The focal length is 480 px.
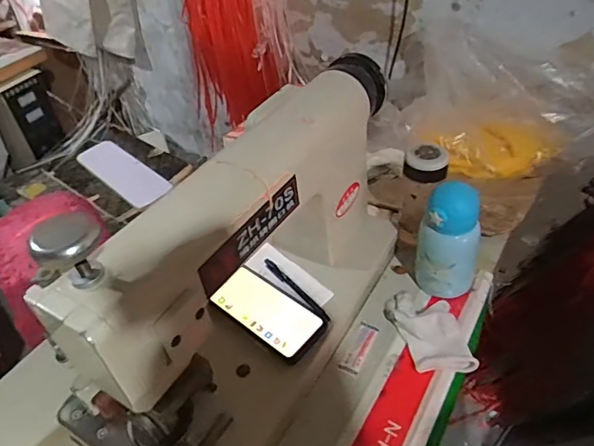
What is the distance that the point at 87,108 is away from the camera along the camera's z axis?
1.773 metres

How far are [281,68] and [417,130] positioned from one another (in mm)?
462

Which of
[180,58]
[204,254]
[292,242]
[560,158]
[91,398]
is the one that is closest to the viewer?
[204,254]

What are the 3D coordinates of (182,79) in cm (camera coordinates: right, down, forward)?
(-37.1, -46.4, 155.5)

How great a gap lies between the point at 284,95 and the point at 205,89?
2.142 ft

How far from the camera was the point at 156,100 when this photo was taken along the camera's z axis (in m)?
1.711

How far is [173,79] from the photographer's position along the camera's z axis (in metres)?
1.583

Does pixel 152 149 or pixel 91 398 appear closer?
pixel 91 398

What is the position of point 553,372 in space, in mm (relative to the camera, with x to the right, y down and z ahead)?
(607, 352, 1133)

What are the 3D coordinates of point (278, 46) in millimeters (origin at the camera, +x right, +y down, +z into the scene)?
(-45, -425, 1153)

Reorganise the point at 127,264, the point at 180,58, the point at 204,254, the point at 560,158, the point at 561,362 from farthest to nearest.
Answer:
1. the point at 180,58
2. the point at 561,362
3. the point at 560,158
4. the point at 204,254
5. the point at 127,264

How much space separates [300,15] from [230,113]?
0.299 meters

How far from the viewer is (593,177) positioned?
1.028m

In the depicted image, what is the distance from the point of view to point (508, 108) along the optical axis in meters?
0.954

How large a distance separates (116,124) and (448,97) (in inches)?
50.44

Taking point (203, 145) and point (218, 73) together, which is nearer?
point (218, 73)

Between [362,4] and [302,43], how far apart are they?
0.181 meters

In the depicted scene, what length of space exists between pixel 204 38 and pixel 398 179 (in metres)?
0.601

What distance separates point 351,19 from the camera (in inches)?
44.42

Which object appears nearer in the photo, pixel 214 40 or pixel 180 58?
pixel 214 40

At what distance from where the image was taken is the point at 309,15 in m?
1.171

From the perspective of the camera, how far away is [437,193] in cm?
63.0

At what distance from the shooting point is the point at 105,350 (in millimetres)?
374
